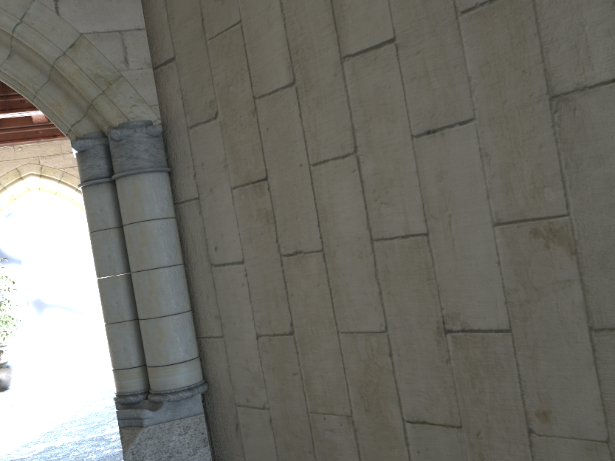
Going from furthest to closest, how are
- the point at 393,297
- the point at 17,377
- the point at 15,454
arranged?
1. the point at 17,377
2. the point at 15,454
3. the point at 393,297

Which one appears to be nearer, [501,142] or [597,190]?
[597,190]

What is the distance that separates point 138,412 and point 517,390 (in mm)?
1788

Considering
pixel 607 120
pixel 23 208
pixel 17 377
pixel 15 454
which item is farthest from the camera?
pixel 23 208

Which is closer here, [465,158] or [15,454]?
[465,158]

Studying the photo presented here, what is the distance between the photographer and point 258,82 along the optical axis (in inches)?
110

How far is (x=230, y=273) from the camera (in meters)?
3.05

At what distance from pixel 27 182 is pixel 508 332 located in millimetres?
7730

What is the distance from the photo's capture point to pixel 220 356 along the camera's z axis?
3.17m

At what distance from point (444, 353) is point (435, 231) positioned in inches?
16.8

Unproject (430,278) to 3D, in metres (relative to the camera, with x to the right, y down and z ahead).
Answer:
(0.43, 0.17, 2.28)

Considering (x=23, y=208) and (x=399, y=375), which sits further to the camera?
(x=23, y=208)

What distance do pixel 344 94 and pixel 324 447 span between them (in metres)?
1.45

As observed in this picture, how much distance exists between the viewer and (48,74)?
125 inches

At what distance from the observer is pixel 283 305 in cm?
282

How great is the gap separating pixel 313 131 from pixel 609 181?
114cm

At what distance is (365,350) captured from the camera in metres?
2.52

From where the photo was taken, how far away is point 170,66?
3204 mm

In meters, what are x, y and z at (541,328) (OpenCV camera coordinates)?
(0.72, 0.30, 2.02)

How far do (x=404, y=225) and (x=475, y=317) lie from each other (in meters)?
0.41

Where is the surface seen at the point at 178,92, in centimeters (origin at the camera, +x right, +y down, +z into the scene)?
(-63, -67, 318)

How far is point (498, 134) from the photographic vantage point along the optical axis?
2059 mm

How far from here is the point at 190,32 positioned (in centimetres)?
307
